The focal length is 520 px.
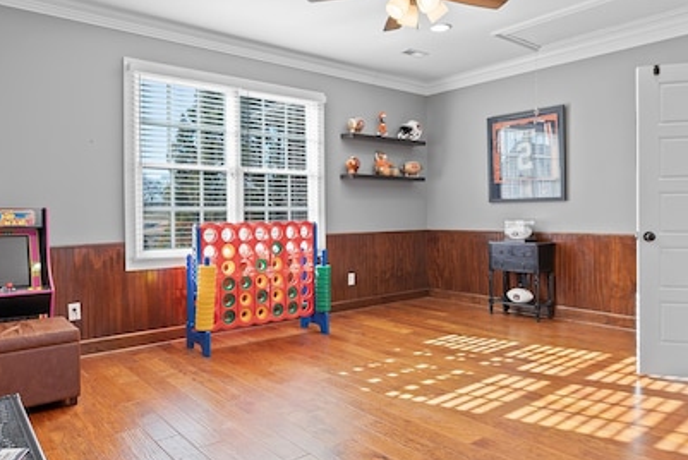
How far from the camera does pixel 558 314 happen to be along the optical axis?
17.2 ft

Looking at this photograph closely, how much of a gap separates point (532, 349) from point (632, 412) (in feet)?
4.14

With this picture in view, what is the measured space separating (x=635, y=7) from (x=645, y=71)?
1.06 m

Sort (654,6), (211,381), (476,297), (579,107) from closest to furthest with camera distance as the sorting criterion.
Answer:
(211,381) → (654,6) → (579,107) → (476,297)

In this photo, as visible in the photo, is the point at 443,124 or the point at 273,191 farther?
the point at 443,124

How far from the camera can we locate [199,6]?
386 centimetres

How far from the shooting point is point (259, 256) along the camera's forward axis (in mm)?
4380

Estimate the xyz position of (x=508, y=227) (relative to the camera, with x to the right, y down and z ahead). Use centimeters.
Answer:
(170, -4, 543)

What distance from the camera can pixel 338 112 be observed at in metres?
5.59

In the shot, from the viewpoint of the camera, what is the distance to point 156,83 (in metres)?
4.28

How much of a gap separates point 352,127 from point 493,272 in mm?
2151

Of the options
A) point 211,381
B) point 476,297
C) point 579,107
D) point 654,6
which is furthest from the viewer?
point 476,297

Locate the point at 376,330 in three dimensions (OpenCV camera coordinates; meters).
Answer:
(0.29, 0.90, 4.79)

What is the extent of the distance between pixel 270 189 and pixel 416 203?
209cm

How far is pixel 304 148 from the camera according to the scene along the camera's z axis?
5.34m

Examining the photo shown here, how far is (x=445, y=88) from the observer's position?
20.4 ft

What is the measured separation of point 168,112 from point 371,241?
2641mm

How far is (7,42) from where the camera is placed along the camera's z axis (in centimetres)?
354

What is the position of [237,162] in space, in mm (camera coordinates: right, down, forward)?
(-989, -636, 4762)

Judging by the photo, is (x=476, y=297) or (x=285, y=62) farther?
(x=476, y=297)

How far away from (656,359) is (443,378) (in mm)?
1353

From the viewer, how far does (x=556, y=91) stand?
518cm

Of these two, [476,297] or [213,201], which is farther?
[476,297]
